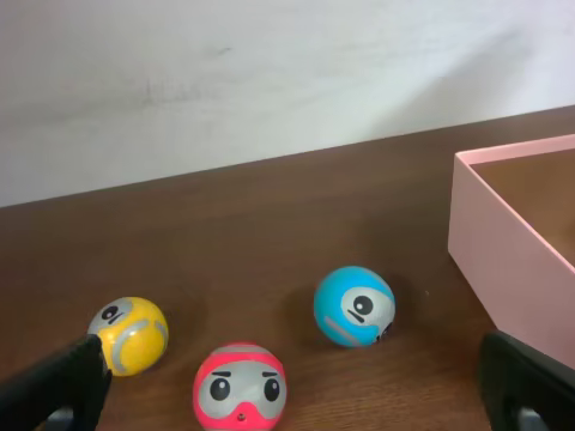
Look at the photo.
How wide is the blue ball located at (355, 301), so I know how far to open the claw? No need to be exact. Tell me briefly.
It measures about 6 centimetres.
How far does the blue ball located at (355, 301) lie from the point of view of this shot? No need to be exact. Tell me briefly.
It's roughly 26 centimetres from the lens.
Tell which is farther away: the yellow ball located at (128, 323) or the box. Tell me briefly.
The box, by depth.
